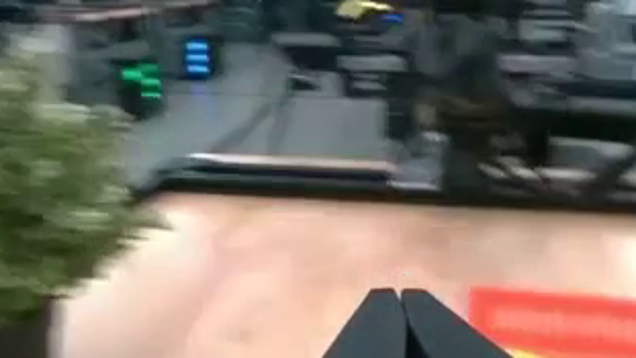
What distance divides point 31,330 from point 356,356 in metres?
0.33

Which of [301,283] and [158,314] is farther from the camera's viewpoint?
[301,283]

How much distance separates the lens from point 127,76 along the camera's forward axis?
5.13 meters

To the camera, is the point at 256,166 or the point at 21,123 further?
the point at 256,166

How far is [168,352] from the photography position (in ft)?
1.53

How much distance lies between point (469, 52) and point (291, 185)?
0.37 meters

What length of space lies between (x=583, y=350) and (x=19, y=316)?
0.33 m

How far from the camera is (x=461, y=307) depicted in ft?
1.72

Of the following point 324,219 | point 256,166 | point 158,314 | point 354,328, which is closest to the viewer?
point 354,328

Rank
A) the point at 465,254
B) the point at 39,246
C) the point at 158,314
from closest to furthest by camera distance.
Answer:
1. the point at 39,246
2. the point at 158,314
3. the point at 465,254

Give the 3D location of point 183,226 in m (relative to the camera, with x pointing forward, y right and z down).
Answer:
(0.707, -0.142, 0.050)

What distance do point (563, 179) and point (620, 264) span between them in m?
0.21

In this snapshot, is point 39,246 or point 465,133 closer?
point 39,246

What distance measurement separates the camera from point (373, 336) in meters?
0.09

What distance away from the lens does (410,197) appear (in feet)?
2.52

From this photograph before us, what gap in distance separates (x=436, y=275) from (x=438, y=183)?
0.21 m

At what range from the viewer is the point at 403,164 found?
0.84 metres

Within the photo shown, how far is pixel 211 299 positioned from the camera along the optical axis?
543 millimetres

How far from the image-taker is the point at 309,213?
0.74 metres

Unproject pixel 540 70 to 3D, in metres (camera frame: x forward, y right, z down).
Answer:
(0.499, 0.169, -0.082)

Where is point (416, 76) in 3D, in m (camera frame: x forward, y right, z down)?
(0.505, 0.075, -0.077)

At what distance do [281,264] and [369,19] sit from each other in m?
0.23

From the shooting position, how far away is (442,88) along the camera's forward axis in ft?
1.50
